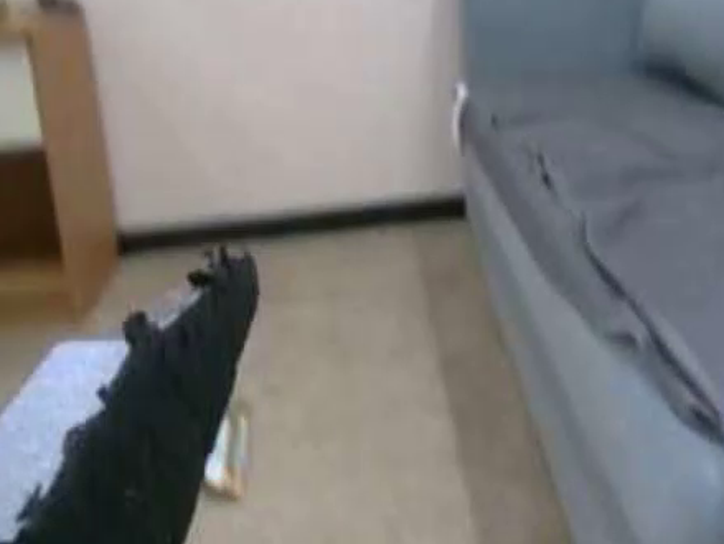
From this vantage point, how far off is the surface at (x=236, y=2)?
About 1915 mm from the camera.

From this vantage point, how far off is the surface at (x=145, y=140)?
About 1980 mm from the camera.

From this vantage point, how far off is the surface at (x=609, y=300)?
About 706 mm from the camera.

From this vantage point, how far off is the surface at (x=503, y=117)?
About 1327 mm from the camera.

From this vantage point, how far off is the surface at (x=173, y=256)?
About 2001 mm from the camera.

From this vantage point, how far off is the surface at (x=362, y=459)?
About 1197 mm from the camera.

